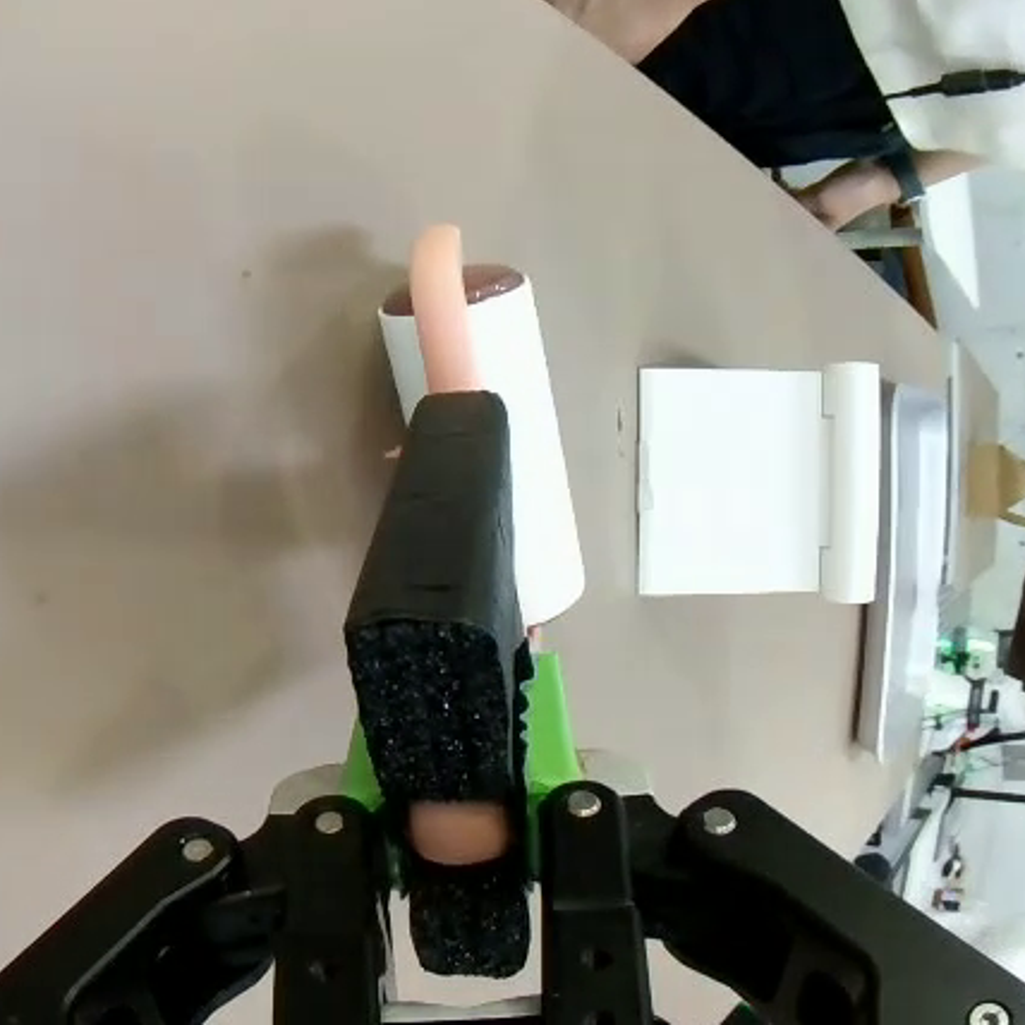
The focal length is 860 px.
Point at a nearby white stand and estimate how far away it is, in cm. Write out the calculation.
Location: (738, 480)
Edges: (760, 370), (760, 592)
Size in pixels = 592 - 370 = 222 px
Physical size: about 10.1 cm
Depth = focal length * physical size / size in pixels = 860 * 10.1 / 222 = 39.1 cm
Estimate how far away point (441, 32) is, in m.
0.271
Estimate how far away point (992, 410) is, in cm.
268.6
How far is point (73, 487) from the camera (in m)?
0.185
